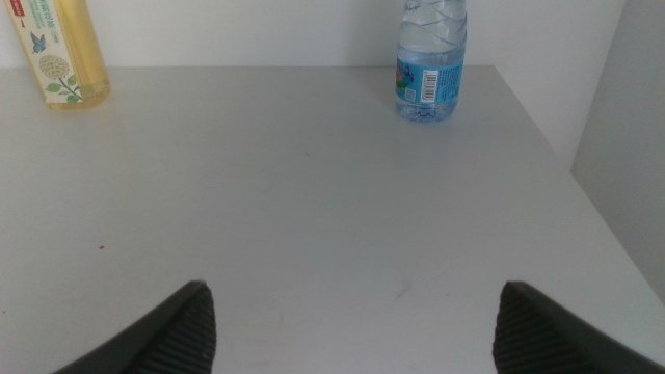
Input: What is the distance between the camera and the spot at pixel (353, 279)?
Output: The spot at pixel (353, 279) sits about 0.317 meters away.
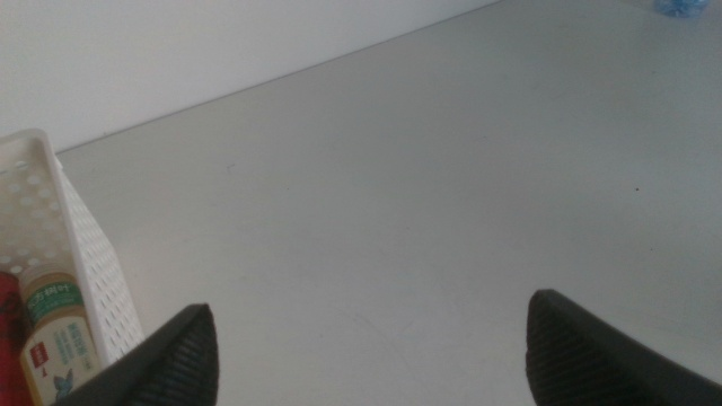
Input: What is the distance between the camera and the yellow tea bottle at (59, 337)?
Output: The yellow tea bottle at (59, 337) sits about 0.372 meters away.
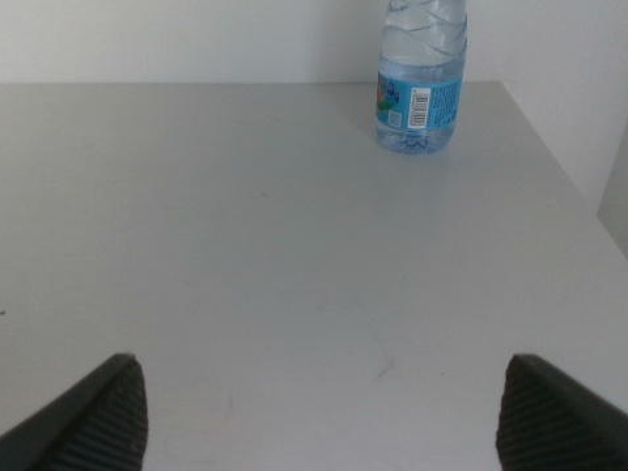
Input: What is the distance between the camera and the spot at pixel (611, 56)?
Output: The spot at pixel (611, 56) sits about 0.585 meters away.
